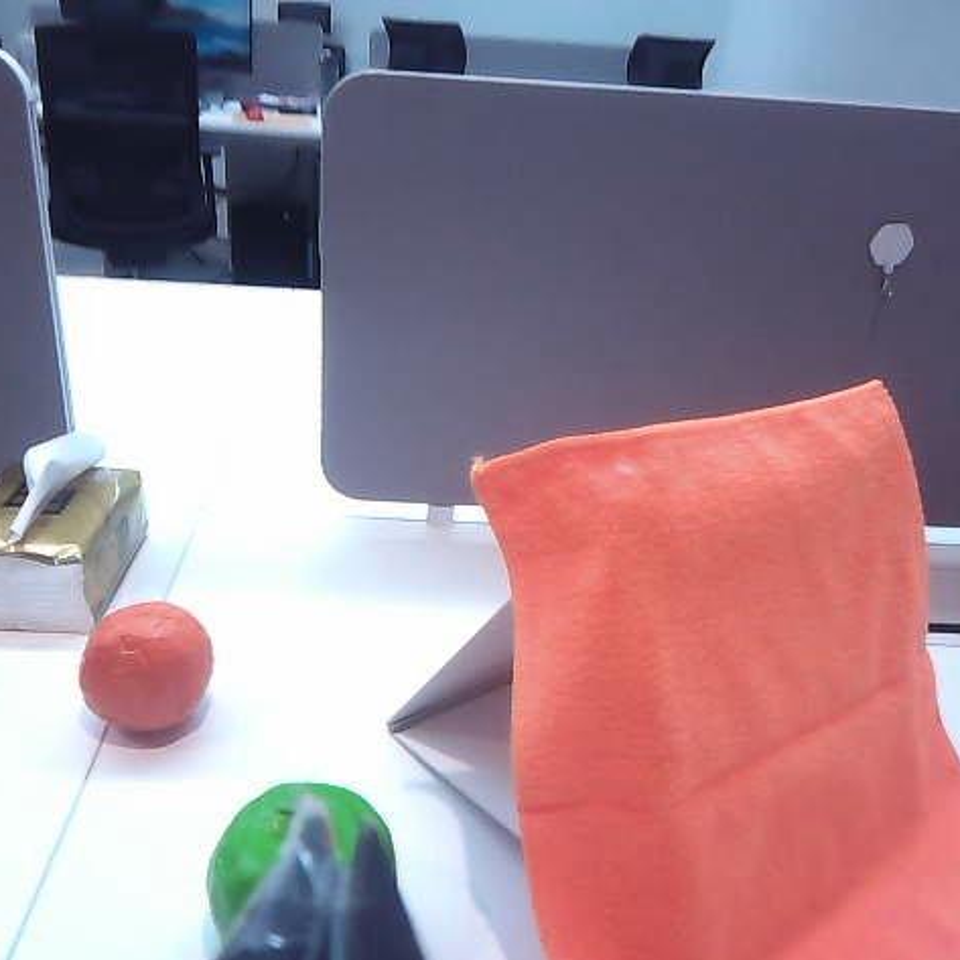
**Question:** The gold tissue box at column 51, row 579 sits toward which compass direction, west or east, if this photo was taken with the camera level and looking south?
**Answer:** east

**Question:** Looking at this photo directly, which side of the picture is the gold tissue box at column 51, row 579 on, right or left?
**Answer:** left

**Question:** With the camera held level facing south, which way from centre lies the reddish-orange ball, west or east?
**Answer:** east

